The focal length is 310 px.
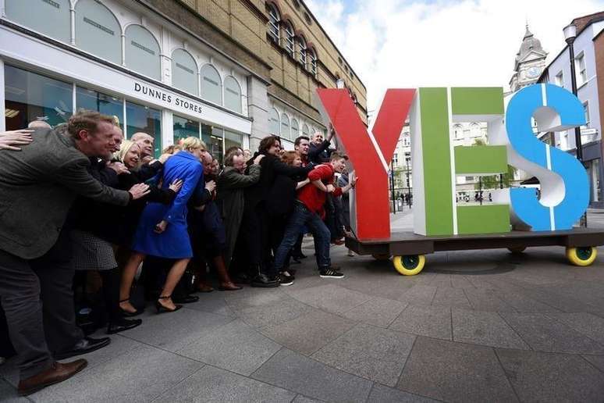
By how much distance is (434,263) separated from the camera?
540cm

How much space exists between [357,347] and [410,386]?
0.55m

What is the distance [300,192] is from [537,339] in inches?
123

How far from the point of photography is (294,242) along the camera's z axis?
447cm

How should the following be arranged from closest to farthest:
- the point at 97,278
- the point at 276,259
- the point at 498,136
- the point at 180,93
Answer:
the point at 97,278, the point at 276,259, the point at 498,136, the point at 180,93

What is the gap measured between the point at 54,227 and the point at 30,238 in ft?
0.52

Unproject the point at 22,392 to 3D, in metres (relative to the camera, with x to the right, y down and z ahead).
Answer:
(-1.77, 1.21, 1.97)

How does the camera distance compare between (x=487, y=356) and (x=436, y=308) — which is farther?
(x=436, y=308)

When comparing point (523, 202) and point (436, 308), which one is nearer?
point (436, 308)

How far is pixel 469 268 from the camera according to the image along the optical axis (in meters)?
4.99

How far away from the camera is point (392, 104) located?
5004 mm

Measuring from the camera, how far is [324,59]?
69.3ft

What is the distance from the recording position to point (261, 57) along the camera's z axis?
1327cm

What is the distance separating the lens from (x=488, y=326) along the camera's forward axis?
277cm

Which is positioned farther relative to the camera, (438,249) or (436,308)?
(438,249)

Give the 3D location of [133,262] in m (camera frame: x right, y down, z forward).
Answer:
(-1.77, 0.64, 3.27)

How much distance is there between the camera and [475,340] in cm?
252

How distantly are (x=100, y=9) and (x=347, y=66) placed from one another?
856 inches

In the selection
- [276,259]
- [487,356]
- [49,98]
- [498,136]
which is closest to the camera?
[487,356]

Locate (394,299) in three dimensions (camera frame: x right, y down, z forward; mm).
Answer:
(1061, 1123, 3564)

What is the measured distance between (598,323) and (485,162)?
286 centimetres

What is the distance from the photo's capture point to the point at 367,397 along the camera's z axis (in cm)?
185

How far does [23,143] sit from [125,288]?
179 centimetres
